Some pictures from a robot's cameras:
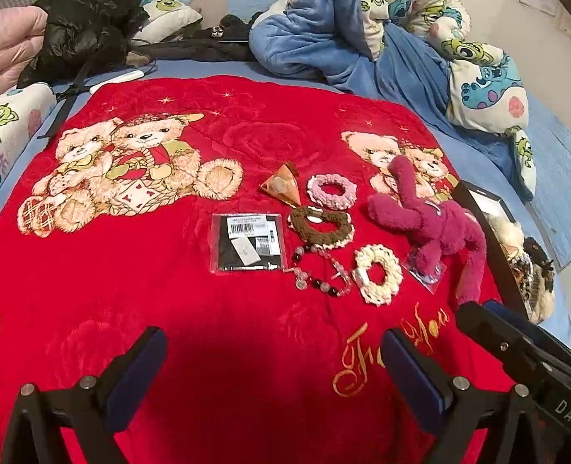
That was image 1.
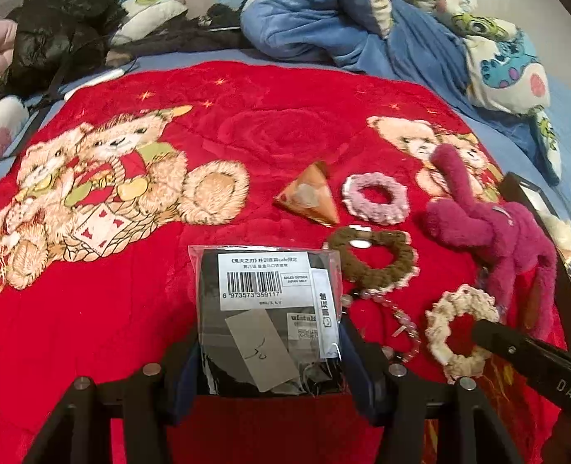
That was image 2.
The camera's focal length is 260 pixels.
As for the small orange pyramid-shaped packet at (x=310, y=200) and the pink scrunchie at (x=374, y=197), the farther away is the pink scrunchie.
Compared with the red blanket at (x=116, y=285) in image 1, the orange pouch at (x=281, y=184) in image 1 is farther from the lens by 11 centimetres.
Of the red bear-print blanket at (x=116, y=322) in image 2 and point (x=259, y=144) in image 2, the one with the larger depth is point (x=259, y=144) in image 2.
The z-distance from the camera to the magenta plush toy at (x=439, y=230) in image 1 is 31 centimetres.
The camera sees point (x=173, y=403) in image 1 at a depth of 17 centimetres.
